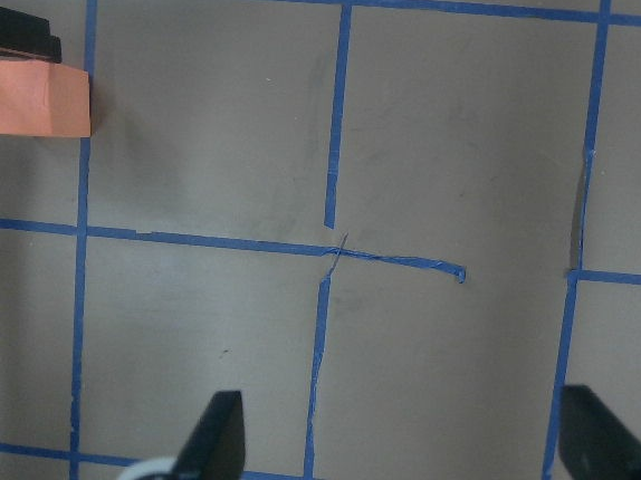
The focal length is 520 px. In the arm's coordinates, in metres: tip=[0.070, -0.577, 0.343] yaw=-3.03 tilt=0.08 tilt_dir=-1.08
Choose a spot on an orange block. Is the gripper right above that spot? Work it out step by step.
Orange block: pixel (42, 95)
Going straight down, the gripper lands at: (387, 264)
Gap right in the picture ≈ -0.288 m
Gap up in the picture ≈ 0.158 m
Picture right, in the arm's axes = (cos(yaw), sin(yaw)) = (cos(-3.03), sin(-3.03)) = (-0.994, -0.111)
Picture up, in the arm's axes = (-sin(yaw), cos(yaw)) = (0.111, -0.994)
Move = gap right * picture right + gap up * picture up = -0.288 * (-0.994, -0.111) + 0.158 * (0.111, -0.994) = (0.304, -0.125) m
New position = tip + move = (0.070, -0.577) + (0.304, -0.125) = (0.374, -0.702) m
Distance to move = sqrt(0.304^2 + (-0.125)^2) = 0.329 m
Lined up (within 0.02 m)? 0.329 >= 0.02, so no
